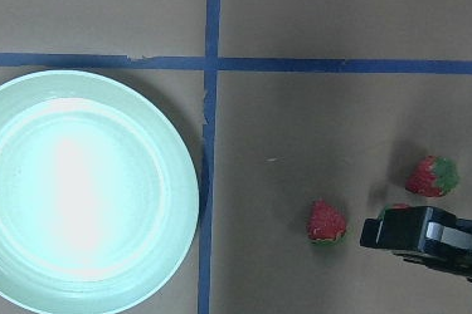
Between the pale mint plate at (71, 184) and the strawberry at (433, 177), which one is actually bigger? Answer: The pale mint plate.
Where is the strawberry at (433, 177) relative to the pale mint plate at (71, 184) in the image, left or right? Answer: Right.
